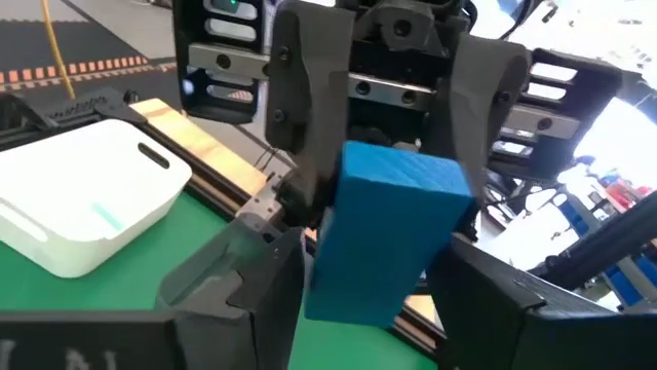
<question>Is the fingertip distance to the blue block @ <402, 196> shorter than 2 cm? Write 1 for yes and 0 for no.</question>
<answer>0</answer>
